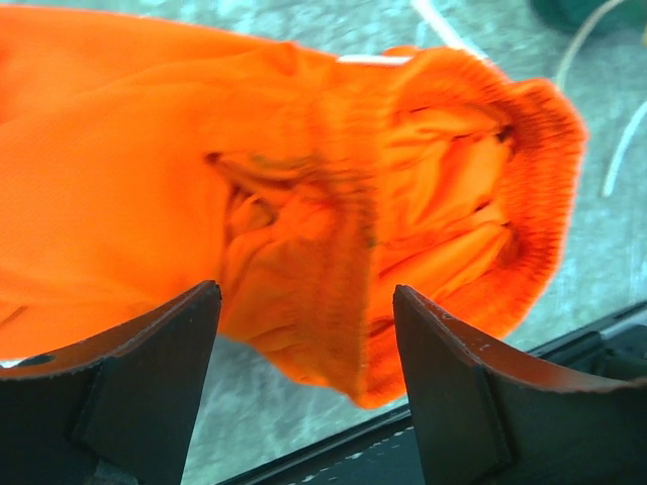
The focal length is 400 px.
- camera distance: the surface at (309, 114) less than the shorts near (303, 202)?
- yes
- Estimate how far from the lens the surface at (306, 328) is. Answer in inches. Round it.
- 8in
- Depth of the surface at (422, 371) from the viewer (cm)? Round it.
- 11cm
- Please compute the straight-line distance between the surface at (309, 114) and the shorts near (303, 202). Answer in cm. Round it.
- 5cm
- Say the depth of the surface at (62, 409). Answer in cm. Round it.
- 6cm
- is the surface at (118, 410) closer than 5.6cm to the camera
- no
